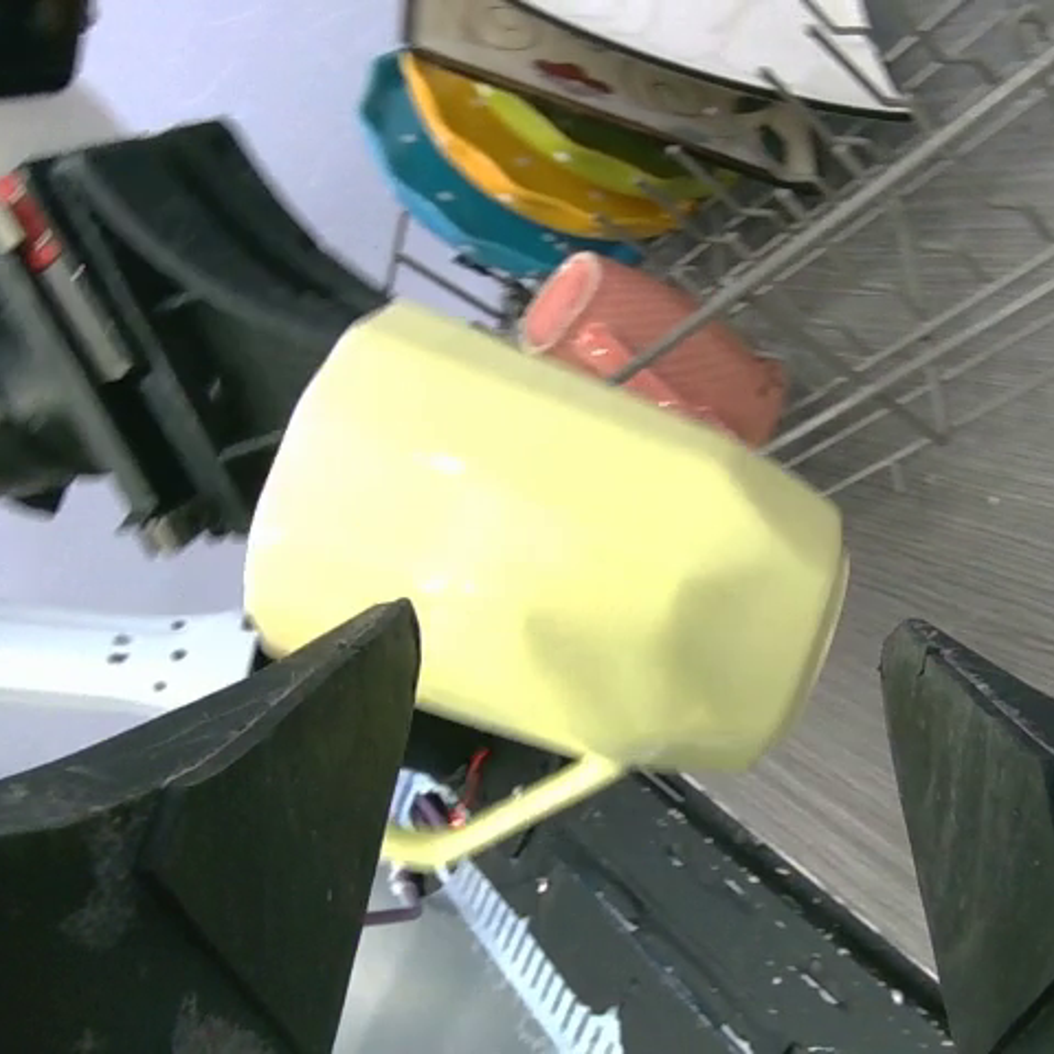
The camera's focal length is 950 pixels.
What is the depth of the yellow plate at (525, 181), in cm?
49.5
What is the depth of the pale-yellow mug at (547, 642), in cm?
18.1
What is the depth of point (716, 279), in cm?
58.7
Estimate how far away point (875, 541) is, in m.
0.43
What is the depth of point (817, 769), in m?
0.41
